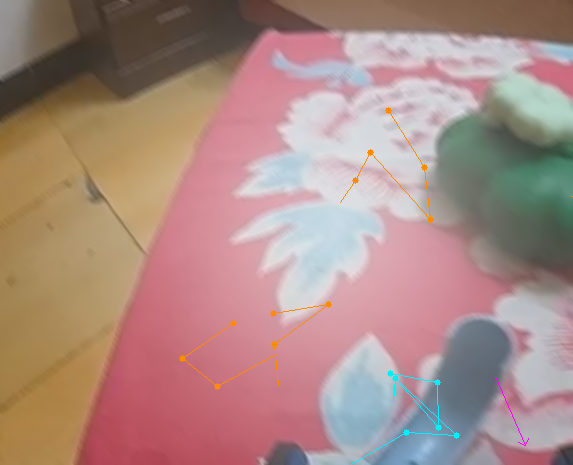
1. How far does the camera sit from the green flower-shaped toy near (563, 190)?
165 millimeters
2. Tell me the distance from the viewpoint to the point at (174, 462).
147 millimeters
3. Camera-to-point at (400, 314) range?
171 millimeters
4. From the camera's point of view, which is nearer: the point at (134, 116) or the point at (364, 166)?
the point at (364, 166)
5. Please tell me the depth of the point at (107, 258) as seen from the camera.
1044 millimeters
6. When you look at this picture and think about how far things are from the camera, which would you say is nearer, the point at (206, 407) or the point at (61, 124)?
the point at (206, 407)
